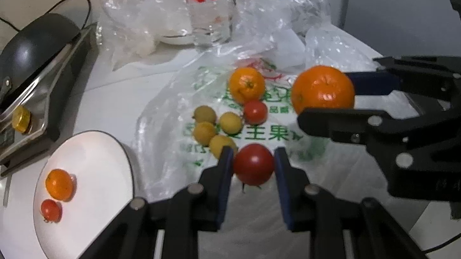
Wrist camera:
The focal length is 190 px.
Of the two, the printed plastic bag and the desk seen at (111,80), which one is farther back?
desk
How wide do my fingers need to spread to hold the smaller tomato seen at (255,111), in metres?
0.028
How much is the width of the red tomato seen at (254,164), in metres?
0.025
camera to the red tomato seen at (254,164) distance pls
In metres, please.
0.107
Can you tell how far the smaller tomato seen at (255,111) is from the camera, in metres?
0.212
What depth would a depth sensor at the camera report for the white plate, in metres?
0.171
